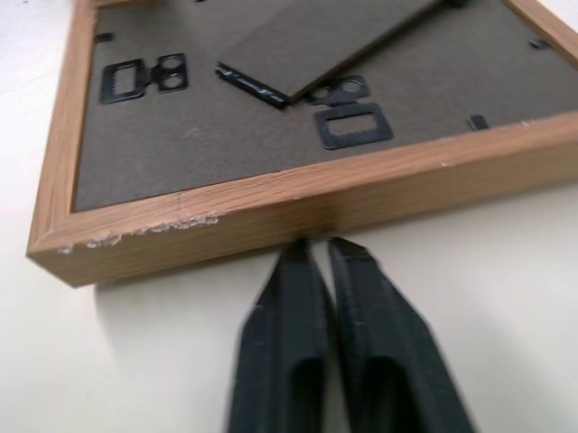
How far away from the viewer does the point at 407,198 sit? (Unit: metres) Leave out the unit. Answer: 0.093
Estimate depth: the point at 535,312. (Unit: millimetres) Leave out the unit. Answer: 94
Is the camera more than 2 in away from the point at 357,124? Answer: Yes.
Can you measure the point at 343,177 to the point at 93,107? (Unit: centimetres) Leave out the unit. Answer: 8.5
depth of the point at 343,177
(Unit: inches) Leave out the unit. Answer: 3.4
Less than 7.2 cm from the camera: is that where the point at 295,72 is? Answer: No.
